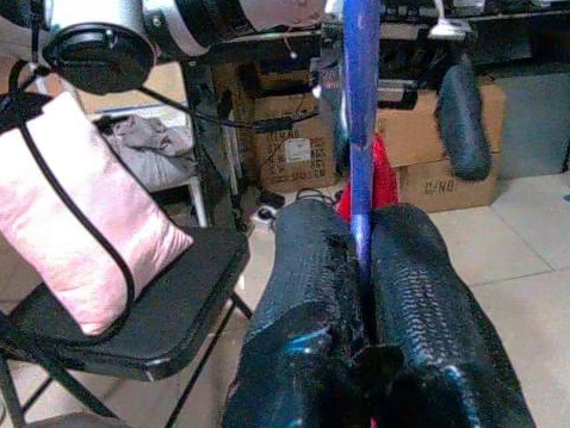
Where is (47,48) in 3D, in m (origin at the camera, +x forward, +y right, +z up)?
(0.300, -0.144, 0.101)

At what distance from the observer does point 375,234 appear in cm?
8.2

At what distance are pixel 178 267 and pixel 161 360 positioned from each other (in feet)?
0.623

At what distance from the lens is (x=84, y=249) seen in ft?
2.735

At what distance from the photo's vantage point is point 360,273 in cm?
7.6

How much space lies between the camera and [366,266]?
0.080 m

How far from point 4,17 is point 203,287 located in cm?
65.6

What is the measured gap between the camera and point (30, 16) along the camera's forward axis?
0.292 metres

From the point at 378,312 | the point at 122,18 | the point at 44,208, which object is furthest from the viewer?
the point at 44,208

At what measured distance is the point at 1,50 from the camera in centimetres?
30.4

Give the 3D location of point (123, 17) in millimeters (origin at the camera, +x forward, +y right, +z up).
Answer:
(294, -98, 119)

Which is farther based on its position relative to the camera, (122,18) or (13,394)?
(13,394)

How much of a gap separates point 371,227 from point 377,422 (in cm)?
3.3

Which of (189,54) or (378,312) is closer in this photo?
(378,312)

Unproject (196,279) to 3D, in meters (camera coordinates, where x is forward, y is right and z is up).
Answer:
(0.911, -0.162, -0.121)

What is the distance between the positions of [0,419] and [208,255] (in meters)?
0.601

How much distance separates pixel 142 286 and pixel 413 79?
759mm

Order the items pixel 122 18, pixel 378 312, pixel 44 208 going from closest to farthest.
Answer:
pixel 378 312 < pixel 122 18 < pixel 44 208

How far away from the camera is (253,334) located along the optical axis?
64 mm

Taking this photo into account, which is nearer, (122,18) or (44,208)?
(122,18)

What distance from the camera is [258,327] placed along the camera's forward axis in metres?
0.065

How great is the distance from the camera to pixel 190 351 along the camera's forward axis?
2.694 ft

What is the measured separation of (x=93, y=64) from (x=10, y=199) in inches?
23.68
